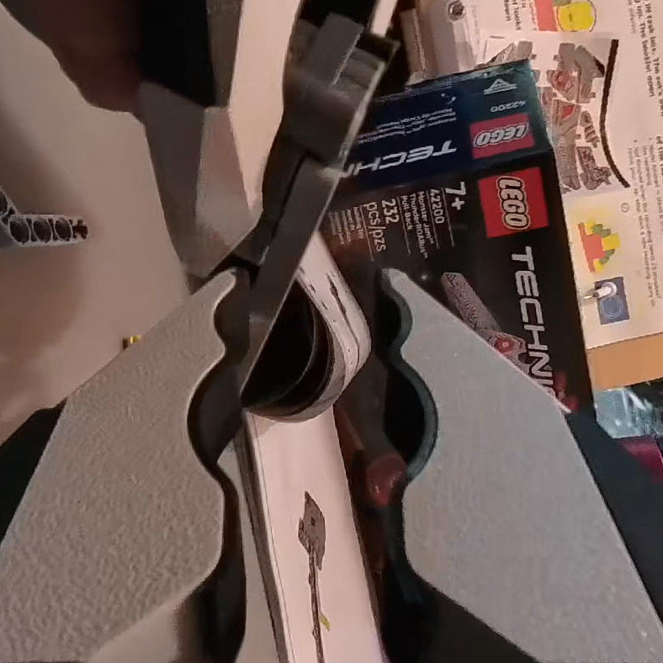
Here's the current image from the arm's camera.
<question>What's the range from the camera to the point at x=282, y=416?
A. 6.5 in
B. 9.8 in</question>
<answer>B</answer>
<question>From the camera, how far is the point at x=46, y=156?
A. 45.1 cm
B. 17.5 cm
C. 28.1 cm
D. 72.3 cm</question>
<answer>B</answer>
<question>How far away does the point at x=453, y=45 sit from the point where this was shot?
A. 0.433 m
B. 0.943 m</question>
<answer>A</answer>
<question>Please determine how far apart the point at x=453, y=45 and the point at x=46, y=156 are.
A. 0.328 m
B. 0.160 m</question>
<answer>A</answer>
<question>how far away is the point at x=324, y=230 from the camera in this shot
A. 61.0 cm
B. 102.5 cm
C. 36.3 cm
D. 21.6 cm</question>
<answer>C</answer>
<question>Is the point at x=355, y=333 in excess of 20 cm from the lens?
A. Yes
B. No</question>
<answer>A</answer>
